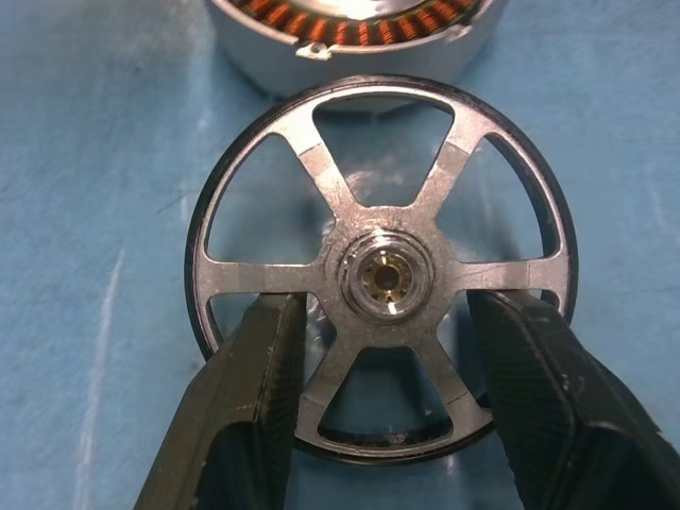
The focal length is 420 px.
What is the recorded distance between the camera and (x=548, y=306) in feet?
0.271

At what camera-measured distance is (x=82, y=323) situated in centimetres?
11.3

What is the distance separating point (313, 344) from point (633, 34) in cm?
14.5

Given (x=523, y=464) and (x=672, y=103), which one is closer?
(x=523, y=464)

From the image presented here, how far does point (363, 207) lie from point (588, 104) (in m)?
0.091

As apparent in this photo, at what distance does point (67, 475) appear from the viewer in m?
0.103

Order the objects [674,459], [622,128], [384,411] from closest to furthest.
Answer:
[674,459]
[384,411]
[622,128]

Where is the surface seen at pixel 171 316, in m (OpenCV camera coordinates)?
(-0.046, 0.016, 0.113)

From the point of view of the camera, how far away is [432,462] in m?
0.102

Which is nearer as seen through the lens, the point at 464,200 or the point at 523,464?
the point at 523,464

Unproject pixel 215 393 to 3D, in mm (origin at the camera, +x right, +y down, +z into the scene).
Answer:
(-20, 21, 65)

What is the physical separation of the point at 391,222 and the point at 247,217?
0.161 ft

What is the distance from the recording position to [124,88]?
13.2 centimetres

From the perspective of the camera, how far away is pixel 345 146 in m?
0.125

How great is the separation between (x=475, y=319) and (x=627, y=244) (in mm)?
57

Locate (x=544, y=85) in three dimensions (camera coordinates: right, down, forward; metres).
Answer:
(0.065, -0.055, 0.131)

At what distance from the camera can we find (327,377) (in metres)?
0.091

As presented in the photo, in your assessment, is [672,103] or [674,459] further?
[672,103]

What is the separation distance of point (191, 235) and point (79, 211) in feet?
0.177

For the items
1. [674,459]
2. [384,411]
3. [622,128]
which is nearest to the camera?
[674,459]

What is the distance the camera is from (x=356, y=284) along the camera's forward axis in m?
0.089

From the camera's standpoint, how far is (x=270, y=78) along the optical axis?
0.379ft

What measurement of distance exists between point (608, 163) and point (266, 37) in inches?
4.12
